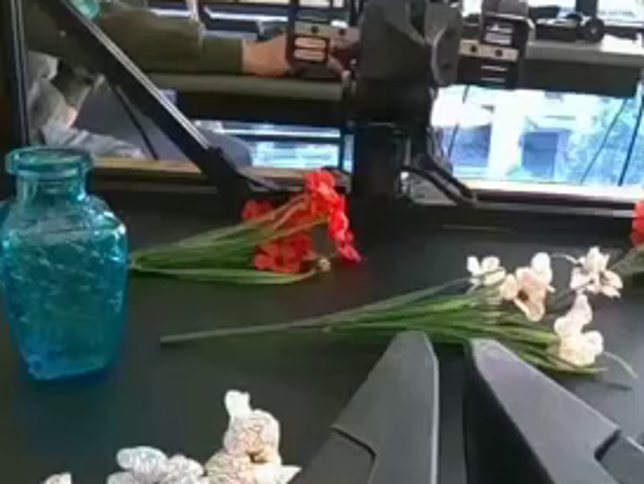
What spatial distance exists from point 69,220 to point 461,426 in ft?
1.222

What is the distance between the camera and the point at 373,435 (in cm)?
7.3

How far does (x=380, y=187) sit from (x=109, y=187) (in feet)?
0.882

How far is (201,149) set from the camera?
759 millimetres

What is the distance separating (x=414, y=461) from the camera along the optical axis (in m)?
0.069

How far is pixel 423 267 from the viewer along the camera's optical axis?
63.9 centimetres

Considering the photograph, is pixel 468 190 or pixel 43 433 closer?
pixel 43 433

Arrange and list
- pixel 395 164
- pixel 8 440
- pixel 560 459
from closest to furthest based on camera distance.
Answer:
1. pixel 560 459
2. pixel 8 440
3. pixel 395 164

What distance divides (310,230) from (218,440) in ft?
0.868

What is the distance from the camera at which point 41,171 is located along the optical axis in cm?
42.7

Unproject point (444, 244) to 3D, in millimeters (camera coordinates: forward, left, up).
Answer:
(696, -114, -2)

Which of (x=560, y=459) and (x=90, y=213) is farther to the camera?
(x=90, y=213)

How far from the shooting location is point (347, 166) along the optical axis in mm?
800

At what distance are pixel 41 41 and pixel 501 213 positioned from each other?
486 mm

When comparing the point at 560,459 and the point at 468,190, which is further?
the point at 468,190

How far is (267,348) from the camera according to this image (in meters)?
0.504

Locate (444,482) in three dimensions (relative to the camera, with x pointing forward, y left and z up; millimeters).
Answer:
(66, -11, -21)

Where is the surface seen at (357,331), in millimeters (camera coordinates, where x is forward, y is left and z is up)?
(513, -25, -60)

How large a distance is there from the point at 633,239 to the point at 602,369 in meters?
0.273

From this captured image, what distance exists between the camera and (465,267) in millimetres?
642

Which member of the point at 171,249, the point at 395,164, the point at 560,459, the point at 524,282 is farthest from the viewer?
the point at 395,164

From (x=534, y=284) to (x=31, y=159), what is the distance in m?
0.316

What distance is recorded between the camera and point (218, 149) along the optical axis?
30.18 inches
